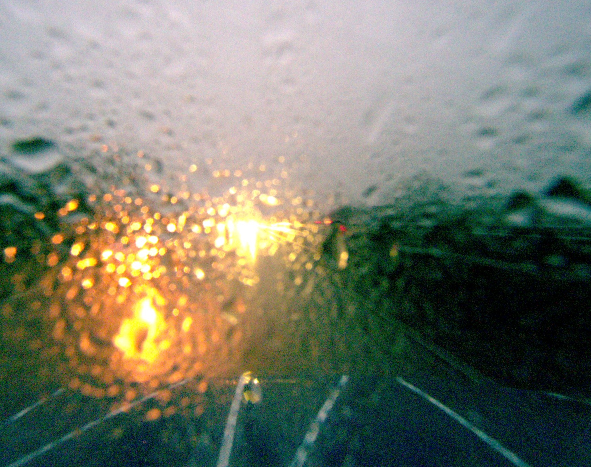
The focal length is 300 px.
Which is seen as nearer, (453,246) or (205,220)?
(453,246)

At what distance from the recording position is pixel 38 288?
7.17 m

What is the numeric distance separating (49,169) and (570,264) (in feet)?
89.6

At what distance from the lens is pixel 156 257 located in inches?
337

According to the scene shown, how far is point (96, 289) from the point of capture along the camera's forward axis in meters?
7.24

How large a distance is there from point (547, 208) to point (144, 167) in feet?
134

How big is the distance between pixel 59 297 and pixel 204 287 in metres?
3.33

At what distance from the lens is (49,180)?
2003 cm

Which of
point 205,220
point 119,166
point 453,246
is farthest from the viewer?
point 205,220

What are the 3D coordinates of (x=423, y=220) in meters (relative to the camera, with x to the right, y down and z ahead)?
(14.14, -1.57, 38.08)

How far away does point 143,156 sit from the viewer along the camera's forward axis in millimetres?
38637

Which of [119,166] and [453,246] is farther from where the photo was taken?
[119,166]

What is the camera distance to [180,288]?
7.29m

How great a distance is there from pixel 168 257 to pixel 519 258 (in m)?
9.04

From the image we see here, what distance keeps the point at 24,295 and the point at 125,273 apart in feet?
7.78

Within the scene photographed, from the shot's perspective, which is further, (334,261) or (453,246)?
(334,261)

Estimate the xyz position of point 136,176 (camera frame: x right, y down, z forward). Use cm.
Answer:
(-2011, -712, 3511)

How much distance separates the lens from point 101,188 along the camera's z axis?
30.5 metres

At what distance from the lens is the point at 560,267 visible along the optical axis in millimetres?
3891

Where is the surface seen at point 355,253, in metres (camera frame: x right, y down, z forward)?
(1.62, 0.56, 9.25)

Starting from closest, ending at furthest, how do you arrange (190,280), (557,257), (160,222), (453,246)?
(557,257), (453,246), (190,280), (160,222)

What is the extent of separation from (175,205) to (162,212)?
2879 millimetres

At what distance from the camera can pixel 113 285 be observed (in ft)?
25.6
